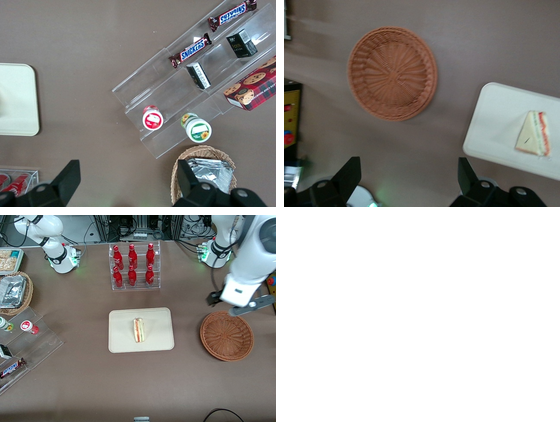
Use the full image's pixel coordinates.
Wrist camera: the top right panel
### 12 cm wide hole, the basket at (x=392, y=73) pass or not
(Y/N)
N.

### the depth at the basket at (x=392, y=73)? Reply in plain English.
The depth of the basket at (x=392, y=73) is 56.2 cm.

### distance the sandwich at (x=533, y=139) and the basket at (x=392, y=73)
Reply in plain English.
The estimated distance from the basket at (x=392, y=73) to the sandwich at (x=533, y=139) is 52.6 cm.

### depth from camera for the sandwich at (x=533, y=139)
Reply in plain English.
The distance between the lens and the sandwich at (x=533, y=139) is 56.1 cm.

